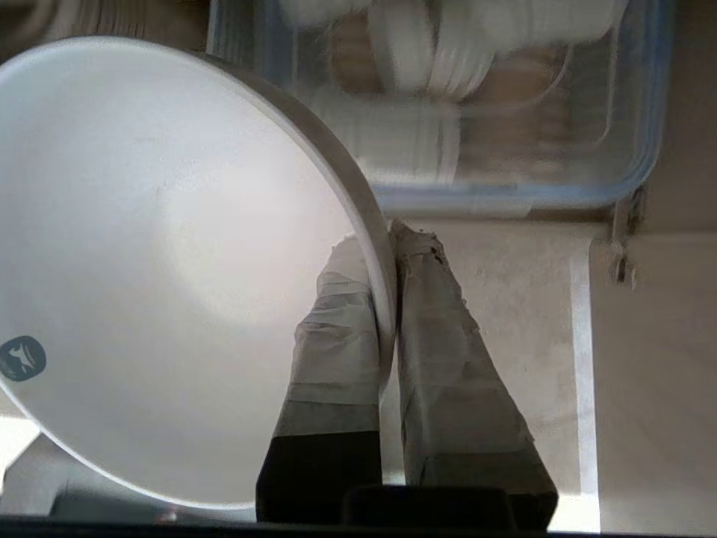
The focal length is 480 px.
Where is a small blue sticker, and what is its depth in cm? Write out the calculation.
Position in the image: (22, 356)
Endpoints: (14, 338), (28, 379)
Apparent size = sqrt((28 - 14)^2 + (379 - 338)^2) = 43 px
Physical size: about 1.2 cm
Distance = focal length * physical size / apparent size = 480 * 1.2 / 43 = 13.4 cm
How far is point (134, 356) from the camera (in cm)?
15.3
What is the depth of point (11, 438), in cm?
82.8
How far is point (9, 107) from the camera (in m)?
0.106
